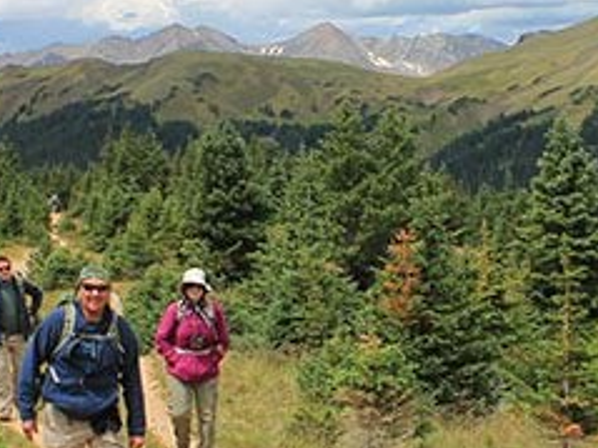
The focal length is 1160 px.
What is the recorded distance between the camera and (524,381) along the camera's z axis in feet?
75.0

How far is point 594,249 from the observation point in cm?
3459

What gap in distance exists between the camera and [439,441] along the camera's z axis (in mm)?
18546

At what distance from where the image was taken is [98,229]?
221 feet

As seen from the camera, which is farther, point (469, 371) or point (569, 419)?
point (469, 371)

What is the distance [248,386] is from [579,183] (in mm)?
13834

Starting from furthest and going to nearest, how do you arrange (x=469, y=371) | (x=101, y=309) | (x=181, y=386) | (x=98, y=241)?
(x=98, y=241), (x=469, y=371), (x=181, y=386), (x=101, y=309)

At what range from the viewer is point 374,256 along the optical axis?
36711 millimetres

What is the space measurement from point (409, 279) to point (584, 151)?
13311 millimetres

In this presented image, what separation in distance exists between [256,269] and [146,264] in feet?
43.9

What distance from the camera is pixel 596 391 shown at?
19.1 metres

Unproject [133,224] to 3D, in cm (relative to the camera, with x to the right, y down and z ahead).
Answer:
(-755, 1, 5288)

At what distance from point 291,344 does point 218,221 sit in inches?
443

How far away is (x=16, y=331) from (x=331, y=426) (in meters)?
5.41

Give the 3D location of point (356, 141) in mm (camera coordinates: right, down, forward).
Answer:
(1823, -2626, 37107)

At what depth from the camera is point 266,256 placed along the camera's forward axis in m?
33.8

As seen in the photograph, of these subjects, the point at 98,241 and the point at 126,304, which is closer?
the point at 126,304

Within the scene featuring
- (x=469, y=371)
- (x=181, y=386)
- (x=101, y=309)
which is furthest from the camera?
(x=469, y=371)

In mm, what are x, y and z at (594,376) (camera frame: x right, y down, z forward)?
(4920, 2550, 19374)

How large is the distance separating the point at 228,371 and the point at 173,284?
7623 mm

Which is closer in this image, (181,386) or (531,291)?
(181,386)

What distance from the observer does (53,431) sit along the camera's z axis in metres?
11.1

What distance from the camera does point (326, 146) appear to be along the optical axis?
1484 inches
